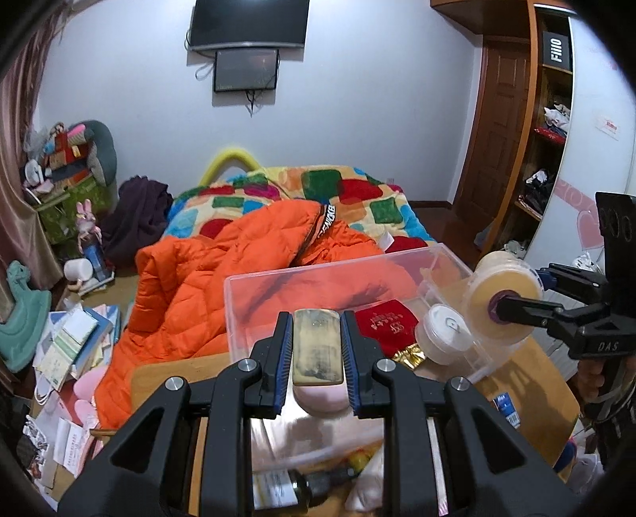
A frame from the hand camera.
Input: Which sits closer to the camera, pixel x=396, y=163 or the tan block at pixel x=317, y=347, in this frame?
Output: Looks like the tan block at pixel x=317, y=347.
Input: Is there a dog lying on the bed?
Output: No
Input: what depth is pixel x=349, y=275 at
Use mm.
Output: Looks like 251mm.
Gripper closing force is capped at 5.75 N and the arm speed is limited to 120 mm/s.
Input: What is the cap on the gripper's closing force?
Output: 5.75 N
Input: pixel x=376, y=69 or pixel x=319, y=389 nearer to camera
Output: Pixel x=319, y=389 is closer to the camera.
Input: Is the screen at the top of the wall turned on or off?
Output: It looks off
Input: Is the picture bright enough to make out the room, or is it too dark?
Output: Bright enough
